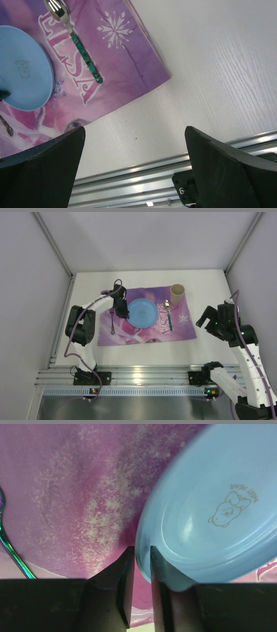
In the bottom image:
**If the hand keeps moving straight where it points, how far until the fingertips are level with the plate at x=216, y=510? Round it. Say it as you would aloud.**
three centimetres

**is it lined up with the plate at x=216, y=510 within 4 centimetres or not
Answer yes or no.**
no

